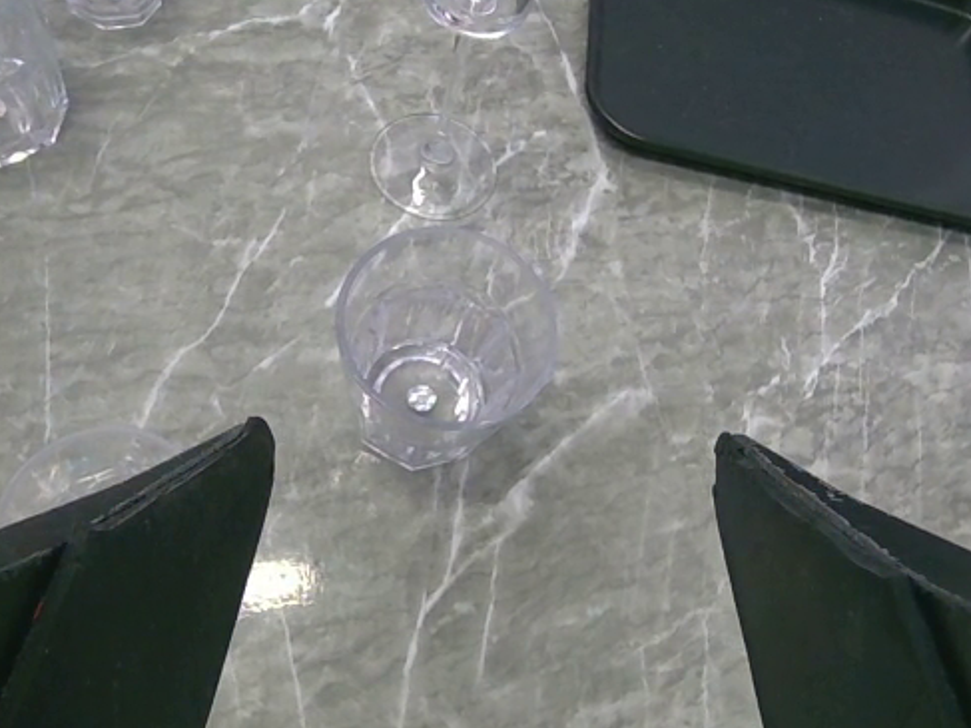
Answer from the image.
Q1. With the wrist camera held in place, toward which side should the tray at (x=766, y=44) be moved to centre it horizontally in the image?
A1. left

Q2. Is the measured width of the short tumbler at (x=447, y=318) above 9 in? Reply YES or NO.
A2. NO

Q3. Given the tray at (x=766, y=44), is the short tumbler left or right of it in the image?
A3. left

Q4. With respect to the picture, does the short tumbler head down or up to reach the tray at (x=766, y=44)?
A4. up

